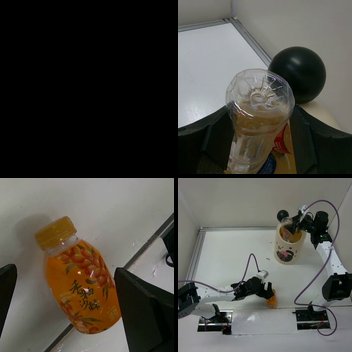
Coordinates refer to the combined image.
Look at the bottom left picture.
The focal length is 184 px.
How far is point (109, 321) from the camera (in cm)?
17.6
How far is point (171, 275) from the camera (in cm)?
30.7
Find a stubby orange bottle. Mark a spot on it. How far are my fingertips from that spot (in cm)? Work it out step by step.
Where the fingertips would meet: pixel (64, 270), depth ≈ 14.9 cm
Stubby orange bottle: pixel (81, 282), depth ≈ 16.4 cm
Ahead = object depth − fingertip depth = 16.4 − 14.9 = 1.5 cm
Right of the fingertips ≈ 1.4 cm
Down from the fingertips ≈ 1.2 cm
Total distance = √(ahead² + right² + down²) = √(1.5² + 1.4² + 1.2²) = 2.4 cm
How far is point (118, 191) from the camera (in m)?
0.254
